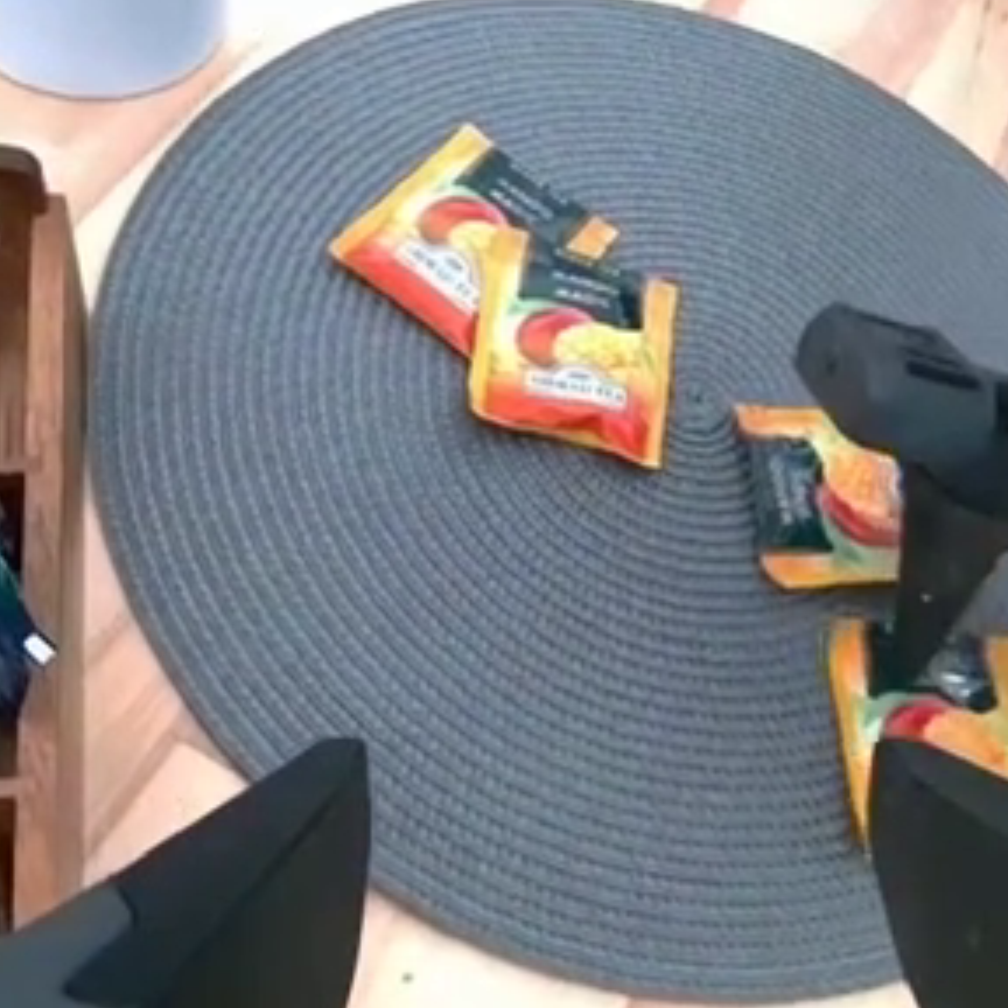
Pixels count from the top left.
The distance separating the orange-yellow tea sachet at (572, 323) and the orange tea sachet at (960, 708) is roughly 17 cm.
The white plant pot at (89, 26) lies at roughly 35 cm from the camera.
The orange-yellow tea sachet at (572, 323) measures 6 cm across.
